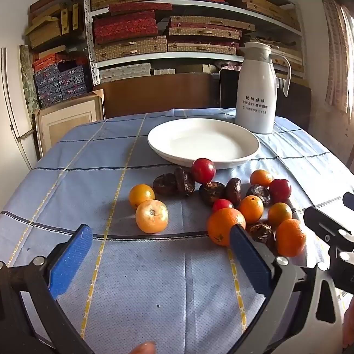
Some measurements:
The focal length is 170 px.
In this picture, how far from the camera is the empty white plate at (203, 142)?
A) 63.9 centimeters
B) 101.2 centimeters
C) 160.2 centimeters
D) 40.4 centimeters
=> D
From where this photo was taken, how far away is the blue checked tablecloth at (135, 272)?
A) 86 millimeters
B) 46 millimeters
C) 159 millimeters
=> C
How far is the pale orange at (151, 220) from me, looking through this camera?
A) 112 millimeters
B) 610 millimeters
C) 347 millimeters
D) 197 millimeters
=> D
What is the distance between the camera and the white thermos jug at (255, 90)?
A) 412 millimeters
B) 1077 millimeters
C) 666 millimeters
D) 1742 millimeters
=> A
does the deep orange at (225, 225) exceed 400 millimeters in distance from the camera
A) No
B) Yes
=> A
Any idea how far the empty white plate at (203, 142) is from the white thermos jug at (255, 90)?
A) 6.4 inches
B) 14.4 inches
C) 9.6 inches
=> C
